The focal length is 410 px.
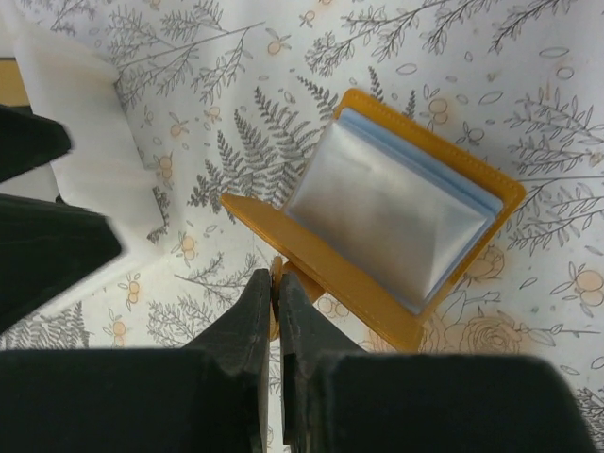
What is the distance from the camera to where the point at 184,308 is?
279mm

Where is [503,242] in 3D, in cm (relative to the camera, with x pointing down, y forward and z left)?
(0.8, 20.6, -9.9)

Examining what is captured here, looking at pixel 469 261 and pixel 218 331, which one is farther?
pixel 469 261

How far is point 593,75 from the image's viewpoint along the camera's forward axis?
192 mm

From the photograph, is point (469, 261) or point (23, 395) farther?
point (469, 261)

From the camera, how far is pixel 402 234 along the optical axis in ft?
0.697

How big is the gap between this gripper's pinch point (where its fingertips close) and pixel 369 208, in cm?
8.8

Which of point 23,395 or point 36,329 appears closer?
point 23,395

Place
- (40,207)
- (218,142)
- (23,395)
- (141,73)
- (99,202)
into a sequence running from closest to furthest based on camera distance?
1. (23,395)
2. (40,207)
3. (99,202)
4. (218,142)
5. (141,73)

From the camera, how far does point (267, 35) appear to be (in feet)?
0.830

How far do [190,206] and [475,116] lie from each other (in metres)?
0.181

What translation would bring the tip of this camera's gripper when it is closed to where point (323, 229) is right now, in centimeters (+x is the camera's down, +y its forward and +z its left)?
(-1.8, 8.1, -2.1)

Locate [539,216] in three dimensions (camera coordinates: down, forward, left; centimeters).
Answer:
(-0.5, 20.0, -11.3)

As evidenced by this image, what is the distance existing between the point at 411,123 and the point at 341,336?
16.1 centimetres

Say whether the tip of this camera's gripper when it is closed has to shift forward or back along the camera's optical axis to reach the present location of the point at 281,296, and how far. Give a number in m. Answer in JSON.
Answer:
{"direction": "back", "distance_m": 0.031}

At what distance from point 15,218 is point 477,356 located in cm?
9.0

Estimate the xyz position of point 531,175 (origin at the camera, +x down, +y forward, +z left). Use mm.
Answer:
(-25, 201, -110)

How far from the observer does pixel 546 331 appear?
199 mm

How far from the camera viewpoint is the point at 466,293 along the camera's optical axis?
0.696 feet

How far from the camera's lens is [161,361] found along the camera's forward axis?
0.107 feet

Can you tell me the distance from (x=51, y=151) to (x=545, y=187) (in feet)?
0.729

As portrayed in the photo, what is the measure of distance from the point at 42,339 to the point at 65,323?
0.115 feet

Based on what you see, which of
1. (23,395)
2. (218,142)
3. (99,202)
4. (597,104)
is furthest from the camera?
(218,142)

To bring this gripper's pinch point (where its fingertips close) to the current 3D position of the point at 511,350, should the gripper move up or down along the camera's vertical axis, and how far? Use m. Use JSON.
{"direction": "down", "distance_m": 0.041}

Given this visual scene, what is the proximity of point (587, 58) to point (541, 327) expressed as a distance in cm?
12.6

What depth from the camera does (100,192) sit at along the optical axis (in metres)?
0.230

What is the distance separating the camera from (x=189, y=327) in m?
0.278
